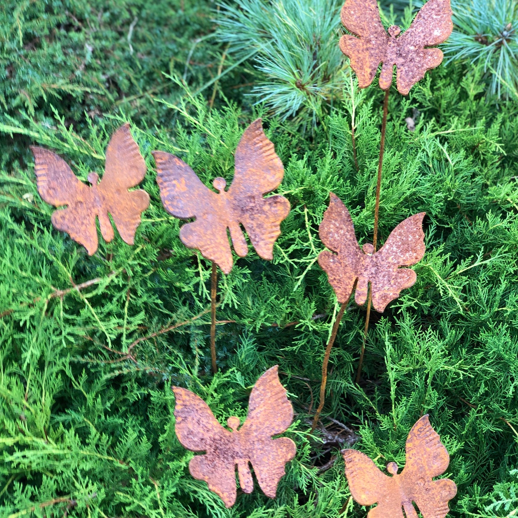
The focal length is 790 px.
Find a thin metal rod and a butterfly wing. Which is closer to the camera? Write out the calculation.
Thin metal rod: at (374, 237), depth ~ 68.3 cm
Butterfly wing: at (253, 189), depth ~ 58.5 cm
Comparison: 58.5 < 68.3
Closer: butterfly wing
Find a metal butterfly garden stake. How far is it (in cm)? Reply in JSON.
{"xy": [227, 208], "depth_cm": 58.3}
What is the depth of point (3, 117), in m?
0.808
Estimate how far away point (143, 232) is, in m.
0.732
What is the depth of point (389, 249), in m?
0.614
